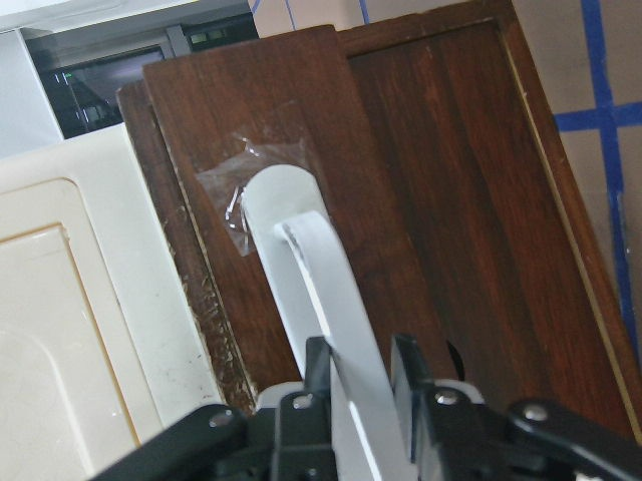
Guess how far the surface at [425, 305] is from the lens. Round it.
21 centimeters

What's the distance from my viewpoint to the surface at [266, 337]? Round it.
21 centimeters

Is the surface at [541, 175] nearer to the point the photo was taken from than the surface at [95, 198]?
No

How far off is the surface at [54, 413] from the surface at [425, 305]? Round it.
17 centimeters

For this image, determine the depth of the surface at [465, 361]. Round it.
23 centimeters

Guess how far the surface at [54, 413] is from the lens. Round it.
20 centimeters

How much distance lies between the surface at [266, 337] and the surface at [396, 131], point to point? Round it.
12 centimeters

